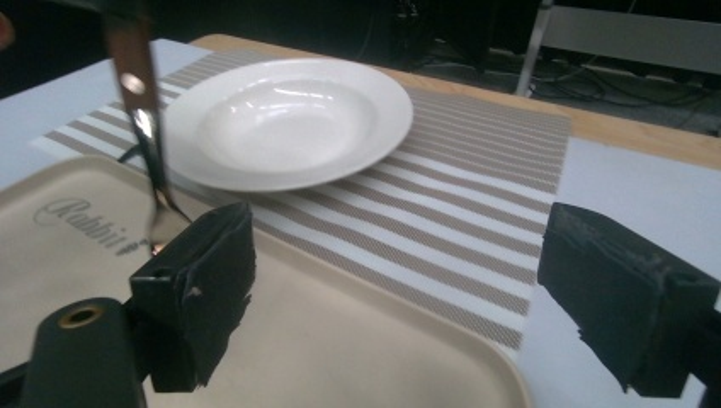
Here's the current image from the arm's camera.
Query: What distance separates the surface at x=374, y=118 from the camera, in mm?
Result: 323
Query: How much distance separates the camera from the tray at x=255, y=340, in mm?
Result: 198
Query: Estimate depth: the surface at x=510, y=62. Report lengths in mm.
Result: 1960
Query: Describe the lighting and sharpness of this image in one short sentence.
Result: The image is slightly soft and grainy, with a dark background and glare on the shiny surfaces.
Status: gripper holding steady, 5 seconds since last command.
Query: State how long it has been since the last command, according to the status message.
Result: 5 seconds
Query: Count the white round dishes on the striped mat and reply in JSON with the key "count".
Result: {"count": 1}
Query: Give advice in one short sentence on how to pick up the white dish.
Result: Grip it gently by its wide rim and keep it level, as it looks smooth and breakable.
